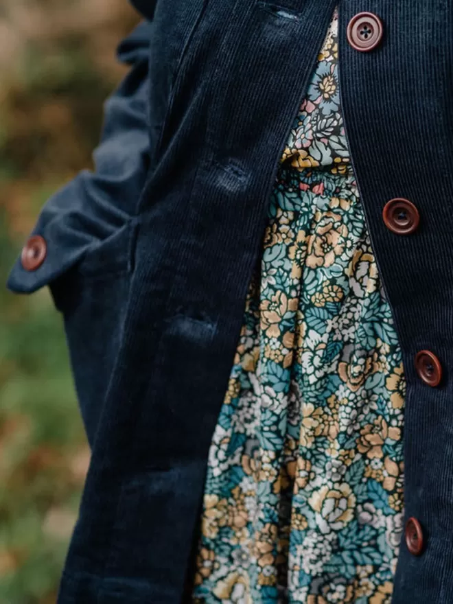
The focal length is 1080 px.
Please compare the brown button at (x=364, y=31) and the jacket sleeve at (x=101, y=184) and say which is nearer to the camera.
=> the brown button
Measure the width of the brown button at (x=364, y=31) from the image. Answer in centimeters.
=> about 2.3 centimetres
